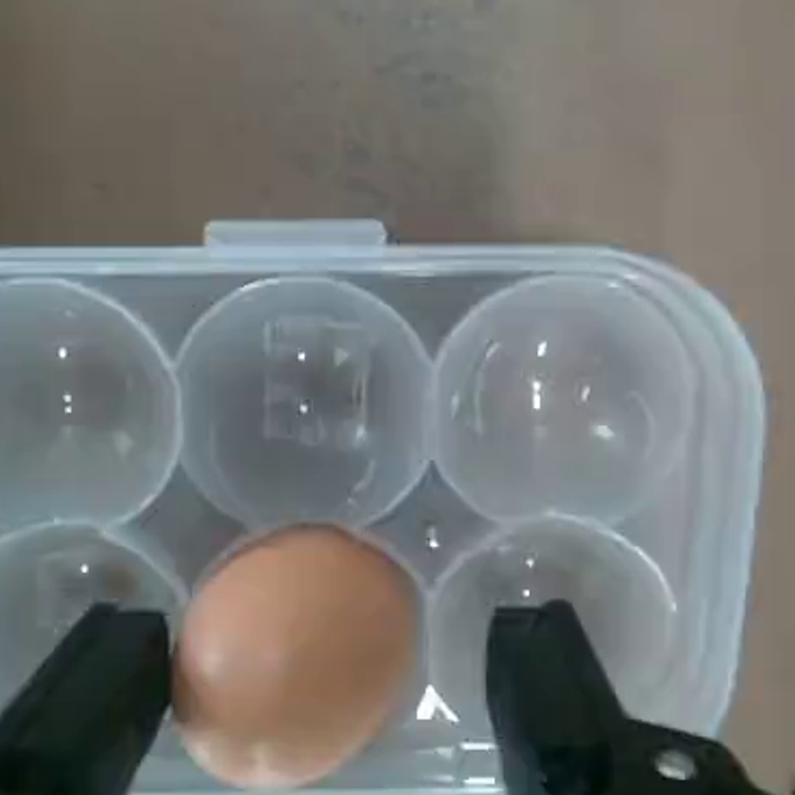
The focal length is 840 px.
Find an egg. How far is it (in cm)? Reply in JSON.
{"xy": [299, 636], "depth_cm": 14.7}
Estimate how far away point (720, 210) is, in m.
0.175
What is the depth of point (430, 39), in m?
0.167
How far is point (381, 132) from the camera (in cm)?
17.1
